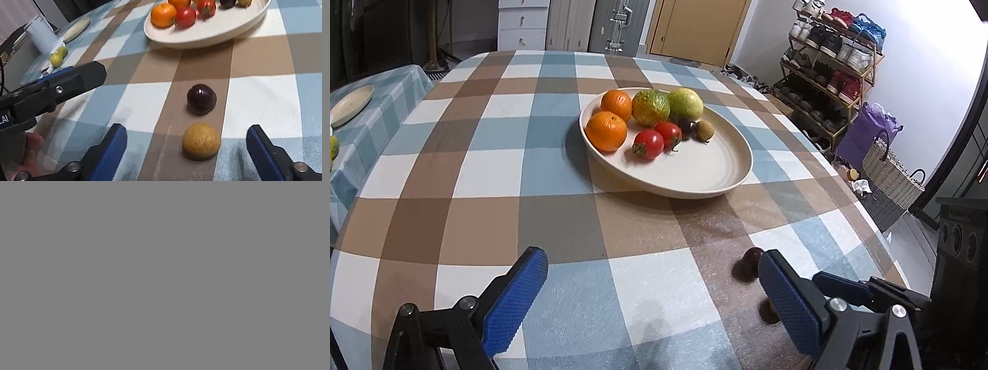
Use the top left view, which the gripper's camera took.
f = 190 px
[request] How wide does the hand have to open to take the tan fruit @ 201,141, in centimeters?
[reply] 2.8 cm.
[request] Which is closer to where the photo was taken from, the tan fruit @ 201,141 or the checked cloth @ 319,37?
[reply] The tan fruit.
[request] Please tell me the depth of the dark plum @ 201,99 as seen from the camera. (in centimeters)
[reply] 16.3 cm.
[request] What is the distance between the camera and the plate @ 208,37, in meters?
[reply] 0.203 m.
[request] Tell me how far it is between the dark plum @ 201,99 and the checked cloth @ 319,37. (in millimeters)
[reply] 153 mm.
